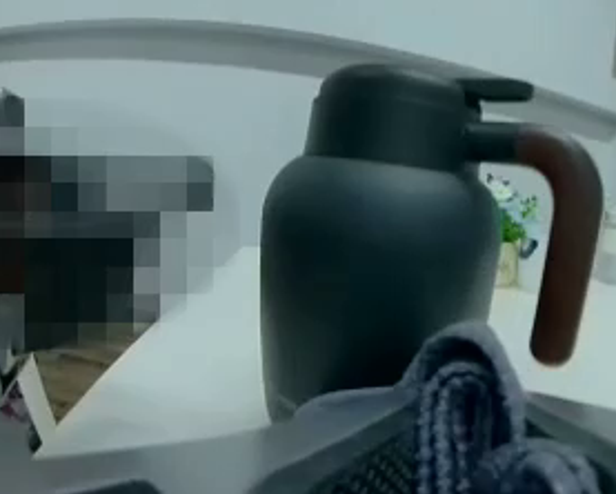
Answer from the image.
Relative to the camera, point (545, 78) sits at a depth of 127.2 cm.
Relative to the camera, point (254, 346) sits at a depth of 33.7 cm.
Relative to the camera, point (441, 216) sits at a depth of 13.1 cm.
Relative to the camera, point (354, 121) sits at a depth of 14.7 cm.
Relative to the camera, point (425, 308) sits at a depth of 13.6 cm.
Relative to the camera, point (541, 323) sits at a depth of 11.0 cm.
